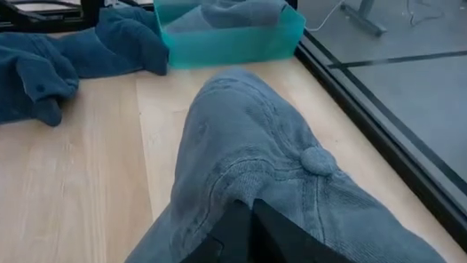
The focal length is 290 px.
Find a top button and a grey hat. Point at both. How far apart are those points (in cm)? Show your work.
Top button: pixel (317, 159), depth ≈ 12.5 cm
Grey hat: pixel (254, 155), depth ≈ 11.6 cm
Difference in the image plane ≈ 2.9 cm
Depth difference = 12.5 − 11.6 = 0.9 cm
Distance = √(difference in the image plane² + depth difference²) = √(2.9² + 0.9²) = 3.0 cm
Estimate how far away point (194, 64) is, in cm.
50.2
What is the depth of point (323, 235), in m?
0.10
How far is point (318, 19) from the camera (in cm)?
276.9
